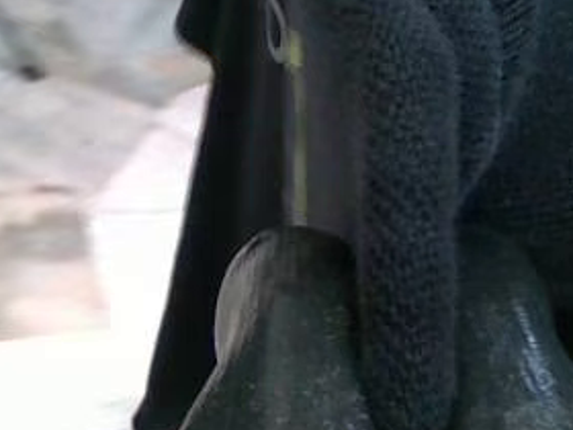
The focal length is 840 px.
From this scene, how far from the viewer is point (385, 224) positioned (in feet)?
0.212

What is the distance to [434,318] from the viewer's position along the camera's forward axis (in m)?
0.063

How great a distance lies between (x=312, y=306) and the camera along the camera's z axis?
0.067m

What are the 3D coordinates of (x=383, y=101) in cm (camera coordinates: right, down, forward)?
(0.8, -0.9, 6.6)

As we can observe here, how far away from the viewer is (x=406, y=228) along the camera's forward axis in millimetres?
64

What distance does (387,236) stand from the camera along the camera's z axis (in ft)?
0.211

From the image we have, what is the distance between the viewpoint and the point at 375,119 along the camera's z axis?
0.216 ft

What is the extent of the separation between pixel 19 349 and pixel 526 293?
106.8 centimetres

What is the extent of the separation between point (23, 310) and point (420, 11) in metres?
1.113

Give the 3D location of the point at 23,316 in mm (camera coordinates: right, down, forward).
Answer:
(-347, 134, 1102)

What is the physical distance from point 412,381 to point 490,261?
0.020m

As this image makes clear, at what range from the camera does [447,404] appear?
62 mm

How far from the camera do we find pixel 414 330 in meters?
0.062

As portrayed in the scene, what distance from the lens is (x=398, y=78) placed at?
0.216 feet

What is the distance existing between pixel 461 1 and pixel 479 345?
0.093ft

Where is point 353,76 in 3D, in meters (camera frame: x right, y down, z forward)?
(0.006, -0.011, 0.068)
